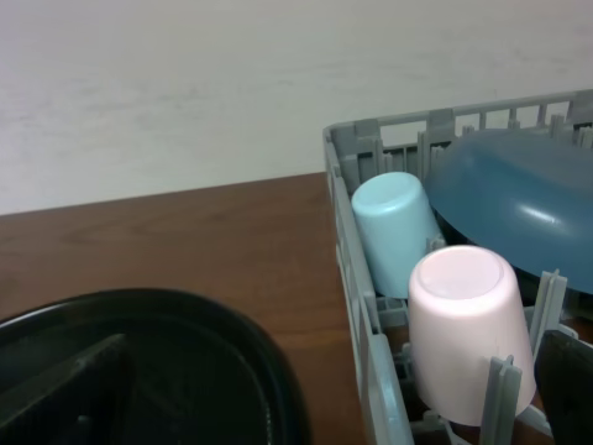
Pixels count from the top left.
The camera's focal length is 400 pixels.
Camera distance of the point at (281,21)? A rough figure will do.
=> Approximately 522 millimeters.
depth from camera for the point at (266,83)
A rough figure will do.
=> Approximately 562 millimeters.
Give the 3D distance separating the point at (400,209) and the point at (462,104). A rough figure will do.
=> Approximately 367 millimeters.
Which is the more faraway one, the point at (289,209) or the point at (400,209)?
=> The point at (289,209).
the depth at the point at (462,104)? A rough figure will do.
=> Approximately 570 millimeters.
